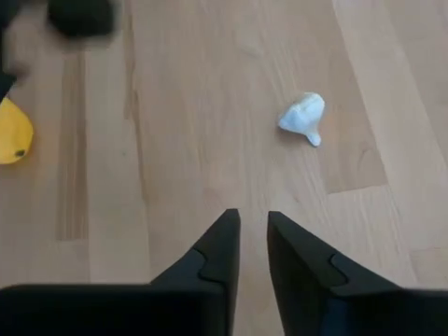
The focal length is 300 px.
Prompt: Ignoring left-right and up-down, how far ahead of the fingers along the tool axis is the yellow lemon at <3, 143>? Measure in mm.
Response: 124 millimeters in the pointing direction.

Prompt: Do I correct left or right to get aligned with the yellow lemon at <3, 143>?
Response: Left.

